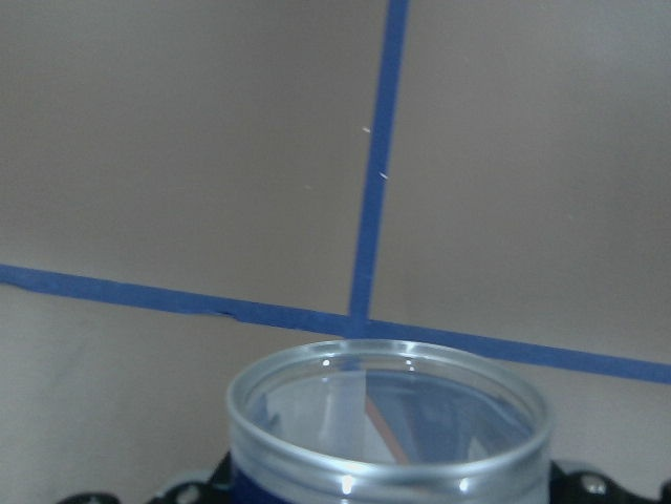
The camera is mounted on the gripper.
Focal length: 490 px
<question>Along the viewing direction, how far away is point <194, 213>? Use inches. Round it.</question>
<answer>That's 9in.</answer>
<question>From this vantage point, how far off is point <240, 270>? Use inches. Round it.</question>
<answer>The camera is 9in from point <240, 270>.</answer>
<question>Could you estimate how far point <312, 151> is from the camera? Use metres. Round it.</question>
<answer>Around 0.22m.</answer>
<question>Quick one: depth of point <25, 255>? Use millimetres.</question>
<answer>About 209mm.</answer>
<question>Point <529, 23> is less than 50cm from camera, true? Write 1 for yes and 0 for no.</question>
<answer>1</answer>
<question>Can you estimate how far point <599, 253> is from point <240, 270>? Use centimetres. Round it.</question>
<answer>Looks like 17cm.</answer>
